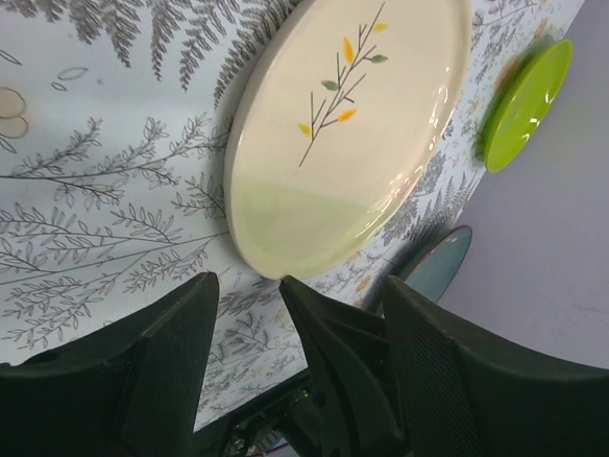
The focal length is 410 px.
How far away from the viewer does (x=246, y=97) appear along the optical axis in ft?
0.610

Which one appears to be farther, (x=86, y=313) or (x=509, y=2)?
(x=509, y=2)

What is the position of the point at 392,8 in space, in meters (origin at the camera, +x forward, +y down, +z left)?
(0.217, -0.116, -0.047)

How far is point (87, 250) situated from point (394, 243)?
324 mm

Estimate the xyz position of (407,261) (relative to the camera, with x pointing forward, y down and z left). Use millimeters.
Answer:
(499, 40, -125)

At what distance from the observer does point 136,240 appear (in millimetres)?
188

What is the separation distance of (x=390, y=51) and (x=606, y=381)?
225 mm

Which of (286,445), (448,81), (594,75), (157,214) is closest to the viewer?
(157,214)

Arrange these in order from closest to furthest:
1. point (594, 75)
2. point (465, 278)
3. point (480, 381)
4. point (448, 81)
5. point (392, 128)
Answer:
point (480, 381), point (392, 128), point (448, 81), point (594, 75), point (465, 278)

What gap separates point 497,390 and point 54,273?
170 mm

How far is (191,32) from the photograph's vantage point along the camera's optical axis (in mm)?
154

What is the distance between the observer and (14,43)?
0.386 feet

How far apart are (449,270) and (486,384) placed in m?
0.552

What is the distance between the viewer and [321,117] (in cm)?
22.3

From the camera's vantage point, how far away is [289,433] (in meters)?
0.440

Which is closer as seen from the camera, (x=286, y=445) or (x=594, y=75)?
(x=594, y=75)

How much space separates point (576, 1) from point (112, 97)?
487 millimetres

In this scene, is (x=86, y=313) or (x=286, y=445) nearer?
(x=86, y=313)

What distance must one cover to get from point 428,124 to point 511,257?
331 millimetres

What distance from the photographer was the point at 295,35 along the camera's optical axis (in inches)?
7.11

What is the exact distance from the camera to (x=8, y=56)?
0.388 feet

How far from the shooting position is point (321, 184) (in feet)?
0.850

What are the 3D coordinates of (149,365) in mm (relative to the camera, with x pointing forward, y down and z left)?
(86, 29, 33)
